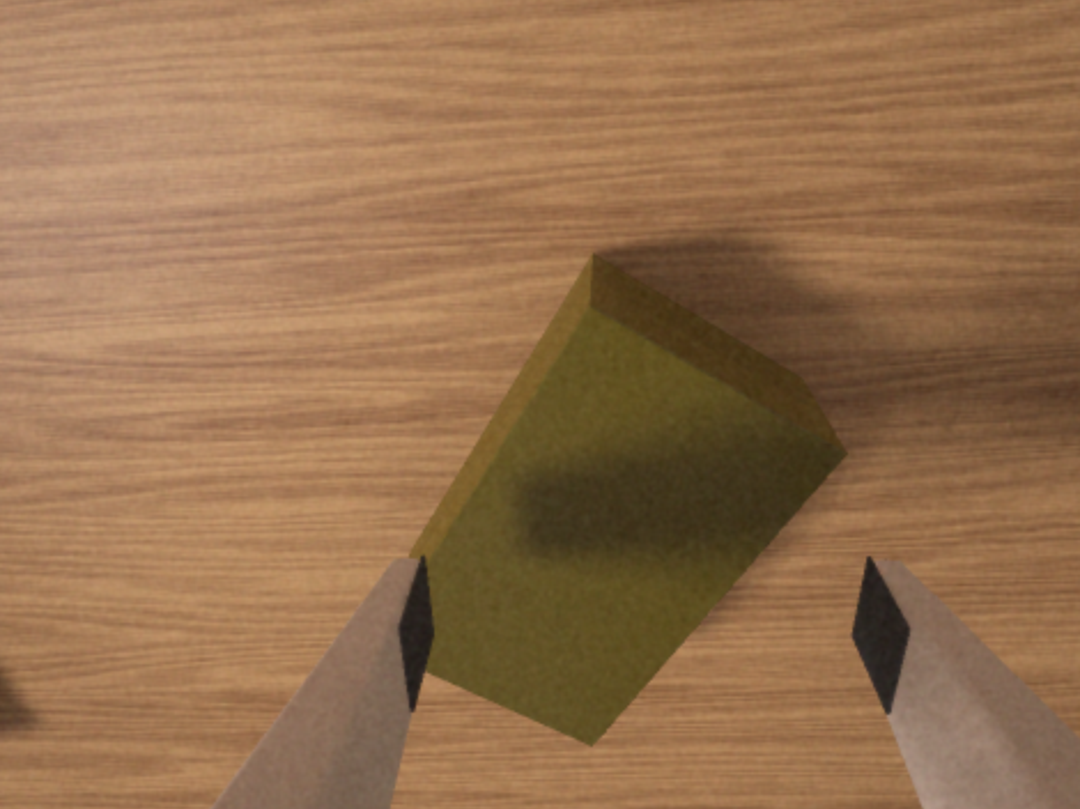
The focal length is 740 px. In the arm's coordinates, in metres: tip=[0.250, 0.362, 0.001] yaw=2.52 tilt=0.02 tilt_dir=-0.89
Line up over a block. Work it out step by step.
Block: at (614, 504)
Spot straight below the gripper: (639, 530)
Error right in the picture ≈ -0.005 m
Error up in the picture ≈ 0.007 m
Picture right, in the arm's axes = (cos(yaw), sin(yaw)) = (cos(2.52), sin(2.52)) = (-0.813, 0.582)
Picture up, in the arm's axes = (-sin(yaw), cos(yaw)) = (-0.582, -0.813)
Move = error right × picture right + error up × picture up = -0.005 × (-0.813, 0.582) + 0.007 × (-0.582, -0.813) = (0.000, -0.009) m
Goal = tip + move = (0.250, 0.362) + (0.000, -0.009) = (0.250, 0.353) m
Length of the move = √(0.000² + (-0.009)²) = 0.009 m
Lined up before the move (within 0.02 m)? 0.009 < 0.02, so yes
